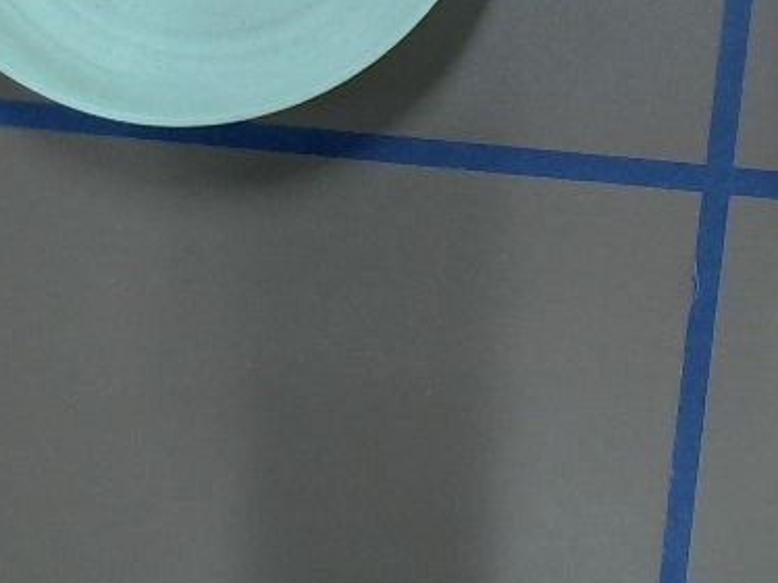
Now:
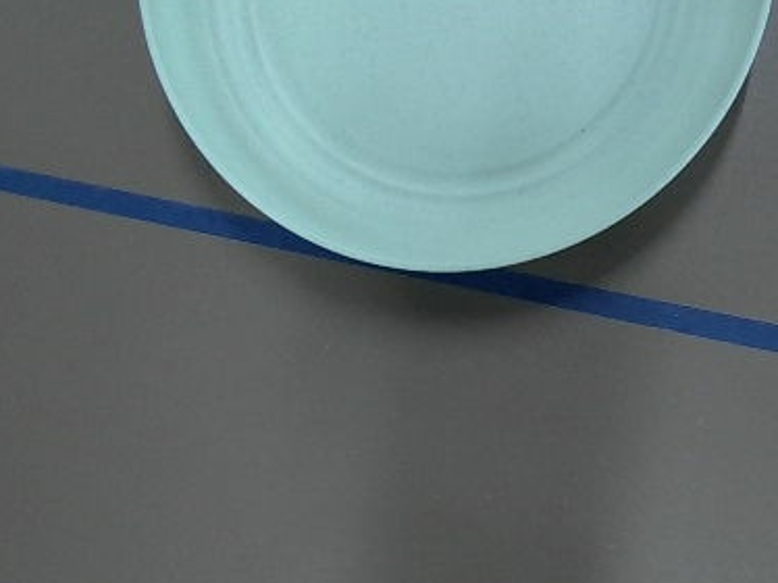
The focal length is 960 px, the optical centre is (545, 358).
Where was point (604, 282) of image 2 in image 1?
[389, 129]
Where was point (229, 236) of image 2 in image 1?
[4, 123]
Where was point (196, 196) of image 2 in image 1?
out of view
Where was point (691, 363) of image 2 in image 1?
[487, 200]
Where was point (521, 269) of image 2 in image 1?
[301, 120]
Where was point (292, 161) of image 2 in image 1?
[53, 33]
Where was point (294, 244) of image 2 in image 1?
[73, 124]
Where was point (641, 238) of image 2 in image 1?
[424, 79]
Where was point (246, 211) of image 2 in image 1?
[17, 93]
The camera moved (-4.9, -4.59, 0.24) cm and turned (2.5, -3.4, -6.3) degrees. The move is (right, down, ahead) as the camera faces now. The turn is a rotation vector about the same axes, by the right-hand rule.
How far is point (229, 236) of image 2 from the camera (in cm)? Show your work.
In image 1: (4, 123)
Lens distortion: small
With the camera's turn undone = (4, 123) rotated by (-2.5, 3.4, 6.3) degrees = (107, 121)
Disparity in x = 107 − 229 = -122 px
Pixels from centre = 107 − 545 = -438 px
Depth = (focal length × move right − pixels from centre × move ahead) / disparity = (960 × (-4.9) − (-438) × 0.24) / (-122) = (-4704 − (-105.12)) / (-122) = -4598.88 / (-122) = 37.7 cm
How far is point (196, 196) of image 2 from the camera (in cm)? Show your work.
In image 1: out of view, so can't triangulate
Estimated depth ≈ 38.0 cm
